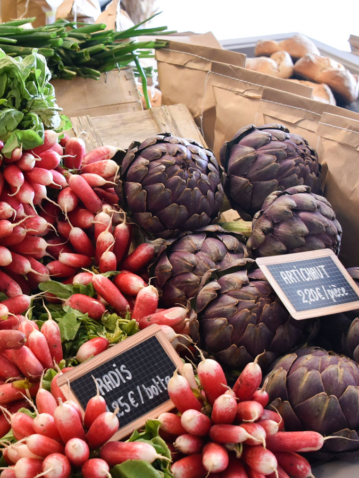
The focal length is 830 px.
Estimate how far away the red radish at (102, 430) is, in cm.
66.5
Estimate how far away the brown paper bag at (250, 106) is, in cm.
108.9
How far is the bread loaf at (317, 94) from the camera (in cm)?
152.7
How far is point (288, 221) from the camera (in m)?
0.842
